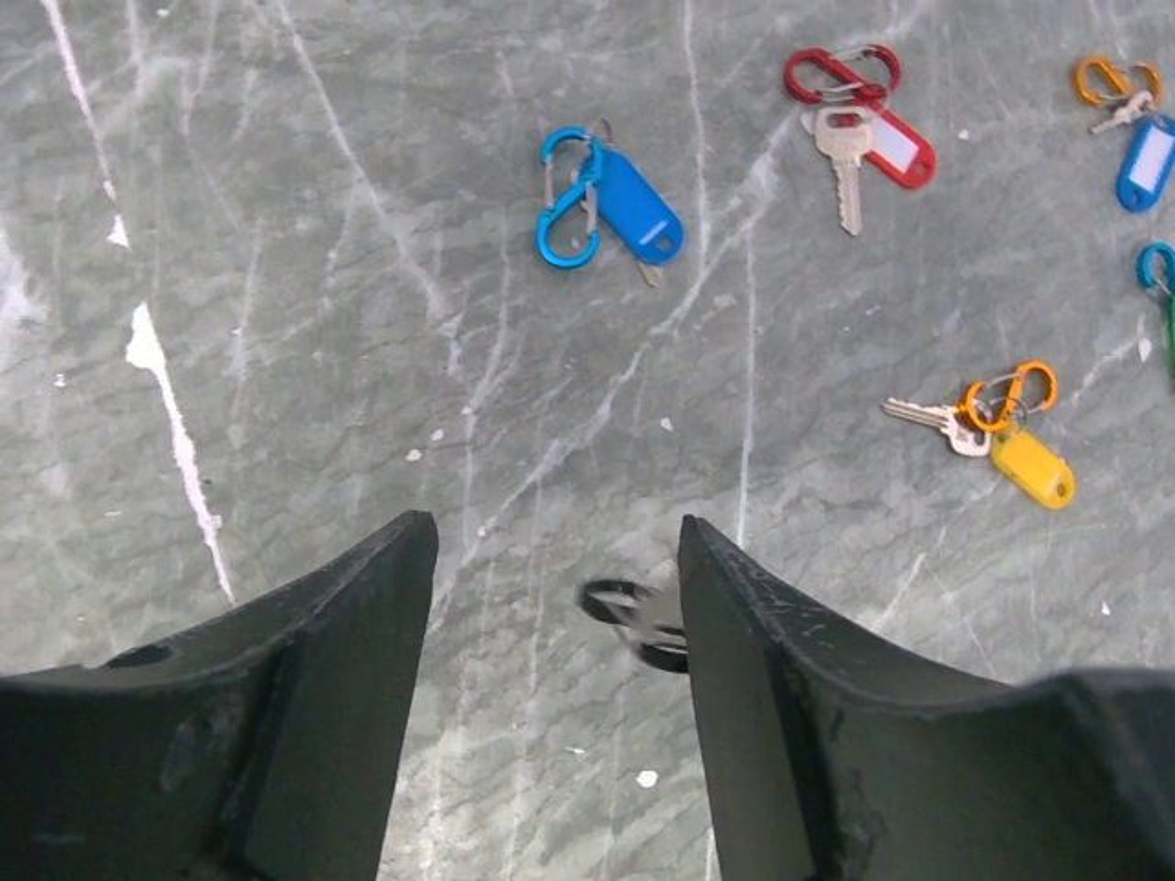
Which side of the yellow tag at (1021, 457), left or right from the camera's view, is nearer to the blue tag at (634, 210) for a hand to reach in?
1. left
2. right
1. left
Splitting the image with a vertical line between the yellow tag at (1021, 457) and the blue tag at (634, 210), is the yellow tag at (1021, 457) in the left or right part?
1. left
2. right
2. right
